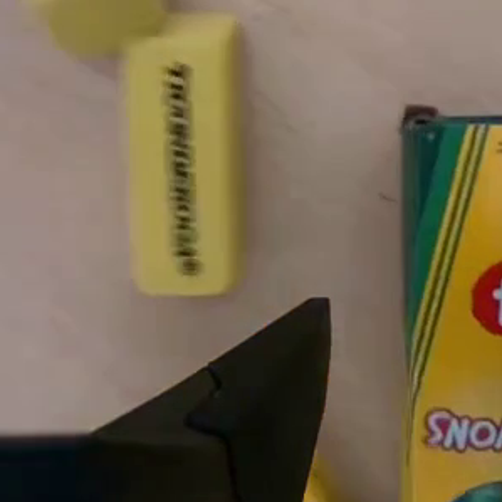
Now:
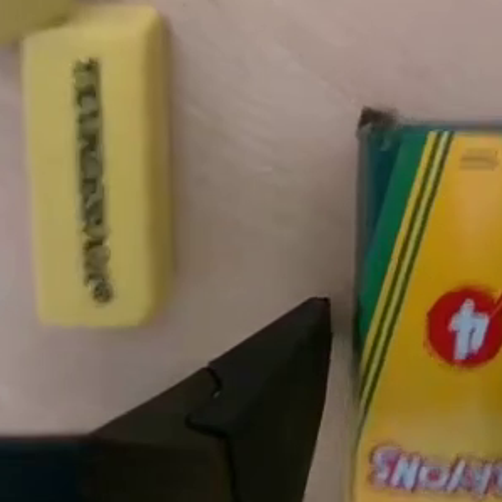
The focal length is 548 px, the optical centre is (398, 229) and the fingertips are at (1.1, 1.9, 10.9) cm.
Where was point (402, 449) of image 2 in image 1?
[453, 413]
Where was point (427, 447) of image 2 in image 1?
[476, 409]
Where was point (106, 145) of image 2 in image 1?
[194, 140]
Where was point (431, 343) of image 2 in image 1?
[476, 311]
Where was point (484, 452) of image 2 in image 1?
out of view
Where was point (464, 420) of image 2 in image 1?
out of view
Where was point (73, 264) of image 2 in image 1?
[165, 242]
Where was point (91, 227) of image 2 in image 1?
[180, 210]
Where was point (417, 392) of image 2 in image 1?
[466, 356]
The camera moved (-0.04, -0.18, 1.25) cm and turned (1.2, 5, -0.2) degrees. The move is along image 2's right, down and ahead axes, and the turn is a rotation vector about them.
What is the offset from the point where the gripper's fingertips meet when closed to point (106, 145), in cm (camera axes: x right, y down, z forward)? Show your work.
Same point in image 1: (194, 140)
Lens distortion: small
Corrected for the turn = (194, 140) rotated by (-1.2, -5, 0.2) degrees = (139, 148)
Disparity in x = 139 − 106 = 33 px
Pixels from centre = 139 − 398 = -259 px
Depth = (focal length × move right − pixels from centre × move ahead) / disparity = (548 × (-0.04) − (-259) × 1.25) / 33 = (-21.92 − (-323.75)) / 33 = 301.83 / 33 = 9.1 cm
Right of the camera = (x − centre x) × depth / focal length = (106 − 398) × 9.1 / 548 = -4.8 cm
Down from the camera = (y − centre y) × depth / focal length = (145 − 229) × 9.1 / 548 = -1.4 cm
From the fingertips = (right, down, depth) − fingertips = (-4.8, -1.4, 9.1) − (1.1, 1.9, 10.9) = (-5.9, -3.3, -1.8) cm
Between the fingers? no
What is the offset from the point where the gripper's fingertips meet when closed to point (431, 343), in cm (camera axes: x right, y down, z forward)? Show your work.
Same point in image 1: (476, 311)
Lens distortion: small
Corrected for the turn = (476, 311) rotated by (-1.2, -5, 0.2) degrees = (428, 322)
Disparity in y = 322 − 343 = -21 px
Pixels from centre = 322 − 229 = 93 px
Depth = (focal length × move down − pixels from centre × move ahead) / disparity = (548 × (-0.18) − 93 × 1.25) / (-21) = (-98.64 − 116.25) / (-21) = -214.89 / (-21) = 10.2 cm
Right of the camera = (x − centre x) × depth / focal length = (431 − 398) × 10.2 / 548 = 0.6 cm
Down from the camera = (y − centre y) × depth / focal length = (343 − 229) × 10.2 / 548 = 2.1 cm
From the fingertips = (right, down, depth) − fingertips = (0.6, 2.1, 10.2) − (1.1, 1.9, 10.9) = (-0.5, 0.2, -0.7) cm
Between the fingers? yes
